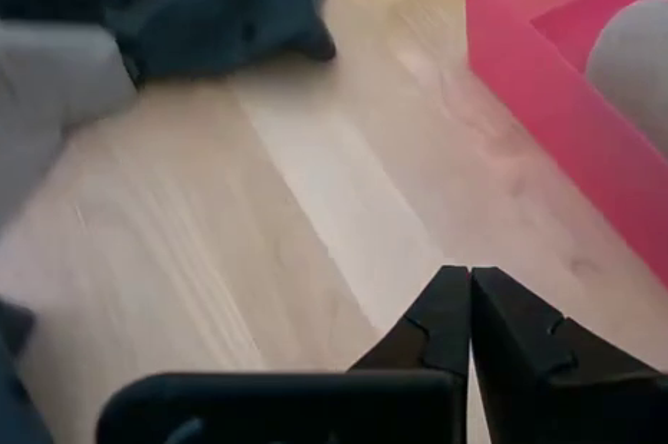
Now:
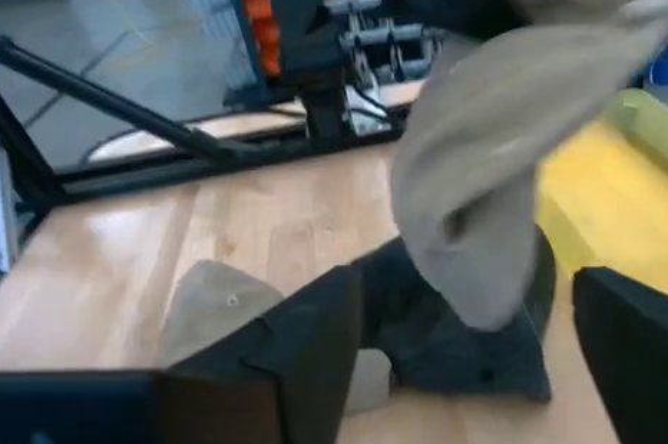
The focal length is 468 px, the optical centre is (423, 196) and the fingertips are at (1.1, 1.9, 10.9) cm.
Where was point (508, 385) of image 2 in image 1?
[274, 40]
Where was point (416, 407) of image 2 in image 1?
[175, 97]
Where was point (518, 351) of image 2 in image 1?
out of view
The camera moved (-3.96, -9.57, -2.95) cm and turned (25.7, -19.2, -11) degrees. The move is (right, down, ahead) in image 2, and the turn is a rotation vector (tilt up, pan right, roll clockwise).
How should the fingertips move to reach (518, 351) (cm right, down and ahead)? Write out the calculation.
In image 1: out of view, so can't triangulate
Depth ≈ 31.4 cm
Right of the camera = (x - centre x) · depth / focal length = (518 - 423) · 31.4 / 468 = 6.4 cm
Down from the camera = (y - centre y) · depth / focal length = (351 - 196) · 31.4 / 468 = 10.4 cm
From the fingertips = (right, down, depth) - fingertips = (6.4, 10.4, 31.4) - (1.1, 1.9, 10.9) = (5.3, 8.5, 20.5) cm
Between the fingers? no
